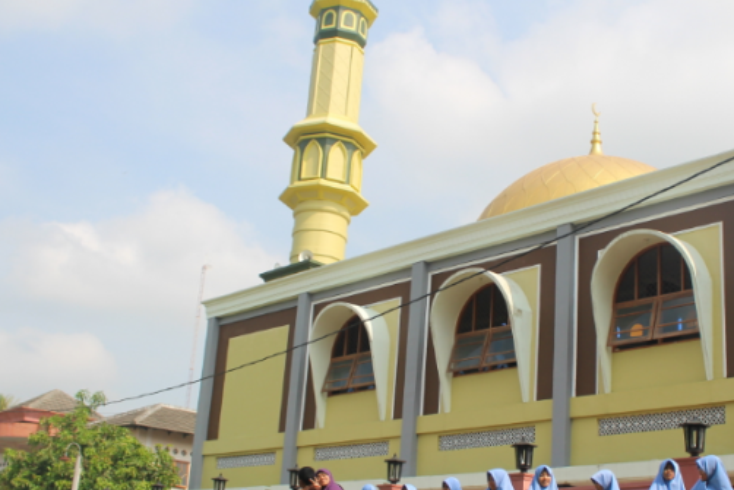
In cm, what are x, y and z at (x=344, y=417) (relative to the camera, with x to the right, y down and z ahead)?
(-40, 306, 1797)

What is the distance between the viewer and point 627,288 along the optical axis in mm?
14363

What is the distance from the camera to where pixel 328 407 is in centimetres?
1842

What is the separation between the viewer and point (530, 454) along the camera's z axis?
514 inches

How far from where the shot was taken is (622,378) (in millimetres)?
13837

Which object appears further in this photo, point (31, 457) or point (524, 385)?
point (31, 457)

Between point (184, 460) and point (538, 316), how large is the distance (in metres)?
24.9

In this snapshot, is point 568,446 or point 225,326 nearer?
point 568,446

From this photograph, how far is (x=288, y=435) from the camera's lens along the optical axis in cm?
1860

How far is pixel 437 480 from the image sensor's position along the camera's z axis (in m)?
15.1

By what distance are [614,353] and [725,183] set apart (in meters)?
2.78

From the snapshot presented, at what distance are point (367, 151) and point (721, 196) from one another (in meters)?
13.0

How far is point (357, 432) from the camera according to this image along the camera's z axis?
682 inches

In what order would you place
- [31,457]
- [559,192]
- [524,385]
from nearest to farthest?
[524,385]
[559,192]
[31,457]

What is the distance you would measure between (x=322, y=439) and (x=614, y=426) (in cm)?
610

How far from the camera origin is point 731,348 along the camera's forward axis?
1263cm

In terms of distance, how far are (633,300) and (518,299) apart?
187 centimetres

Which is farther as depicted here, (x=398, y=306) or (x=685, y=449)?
(x=398, y=306)

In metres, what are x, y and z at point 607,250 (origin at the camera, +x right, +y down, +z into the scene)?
(3.38, 0.08, 14.09)

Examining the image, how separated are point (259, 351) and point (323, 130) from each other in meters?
6.69

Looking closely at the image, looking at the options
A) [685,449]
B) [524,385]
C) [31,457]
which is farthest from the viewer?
[31,457]

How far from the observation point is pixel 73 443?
87.4 feet

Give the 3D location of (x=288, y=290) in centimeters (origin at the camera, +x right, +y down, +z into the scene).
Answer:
(-151, 89, 1985)
